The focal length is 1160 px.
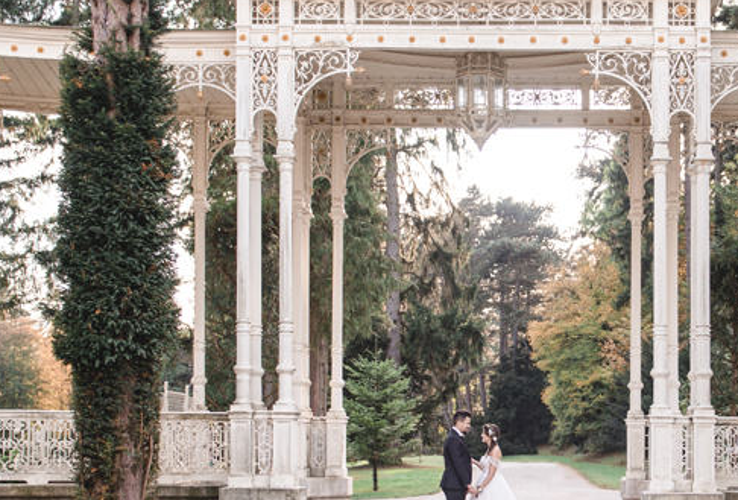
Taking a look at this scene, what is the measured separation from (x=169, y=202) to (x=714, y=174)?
20.6 meters

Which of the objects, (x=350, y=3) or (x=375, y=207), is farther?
(x=375, y=207)

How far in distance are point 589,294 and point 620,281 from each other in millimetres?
3012

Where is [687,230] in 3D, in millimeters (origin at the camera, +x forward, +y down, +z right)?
(29448, -510, 8248)

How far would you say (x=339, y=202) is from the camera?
46.8 feet

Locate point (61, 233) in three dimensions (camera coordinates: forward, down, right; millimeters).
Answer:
(10787, -154, -2771)

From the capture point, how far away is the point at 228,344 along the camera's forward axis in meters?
24.8

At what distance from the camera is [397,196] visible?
29.6 metres

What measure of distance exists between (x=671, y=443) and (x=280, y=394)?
3923 mm

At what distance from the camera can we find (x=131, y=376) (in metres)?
10.5

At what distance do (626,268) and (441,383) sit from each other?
7456 mm

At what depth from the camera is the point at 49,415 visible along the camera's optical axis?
40.1 ft

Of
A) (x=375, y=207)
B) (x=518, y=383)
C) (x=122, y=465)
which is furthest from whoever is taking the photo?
(x=518, y=383)

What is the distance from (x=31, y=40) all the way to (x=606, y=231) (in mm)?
26015

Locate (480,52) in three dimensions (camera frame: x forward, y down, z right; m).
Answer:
(12.49, -2.14, 1.21)

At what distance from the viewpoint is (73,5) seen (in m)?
21.5

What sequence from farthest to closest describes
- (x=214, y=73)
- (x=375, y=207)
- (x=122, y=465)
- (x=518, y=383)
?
(x=518, y=383)
(x=375, y=207)
(x=214, y=73)
(x=122, y=465)

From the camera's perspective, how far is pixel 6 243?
2268 centimetres

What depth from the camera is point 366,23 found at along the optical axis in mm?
11952

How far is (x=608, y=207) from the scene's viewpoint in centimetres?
3697

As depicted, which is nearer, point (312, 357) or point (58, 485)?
point (58, 485)

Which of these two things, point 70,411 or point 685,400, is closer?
point 70,411

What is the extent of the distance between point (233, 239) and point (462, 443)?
408 inches
